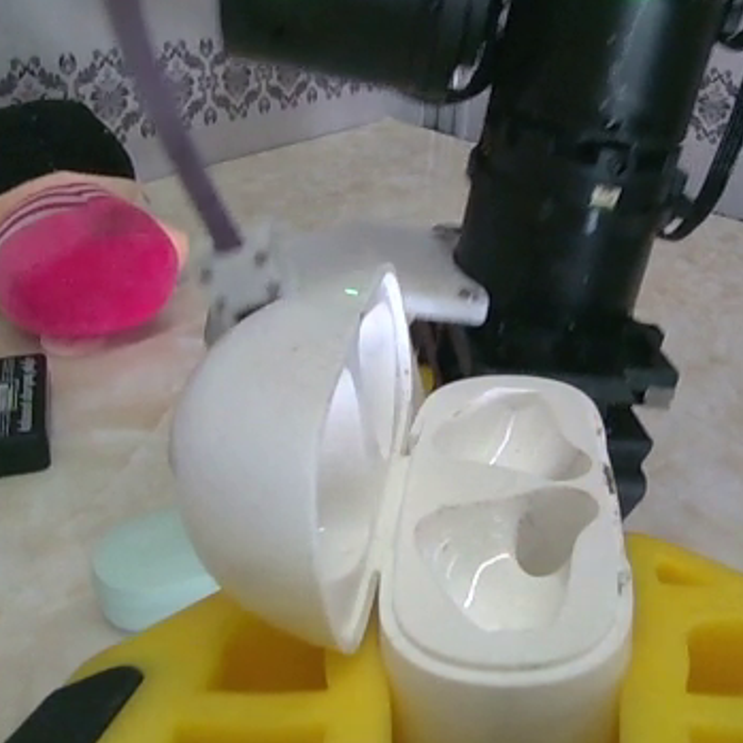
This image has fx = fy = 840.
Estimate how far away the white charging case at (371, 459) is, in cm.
6.8
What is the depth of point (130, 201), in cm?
49.4
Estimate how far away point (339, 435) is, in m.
0.07
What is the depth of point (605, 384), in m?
0.22
